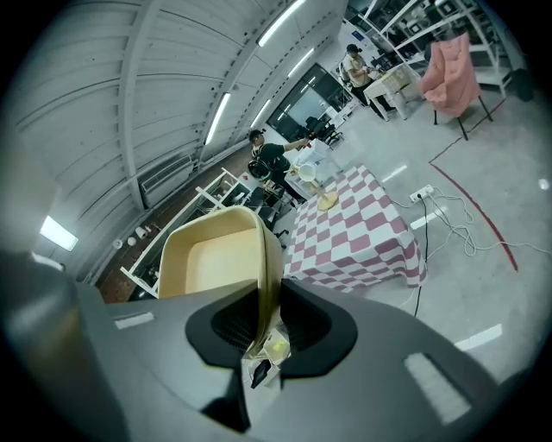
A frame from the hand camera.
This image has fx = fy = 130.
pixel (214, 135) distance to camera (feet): 10.5
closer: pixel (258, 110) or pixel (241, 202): pixel (241, 202)
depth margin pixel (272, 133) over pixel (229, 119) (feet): 5.6
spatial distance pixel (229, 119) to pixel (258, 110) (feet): 4.4
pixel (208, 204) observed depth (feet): 10.1
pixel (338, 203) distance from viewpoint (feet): 2.3
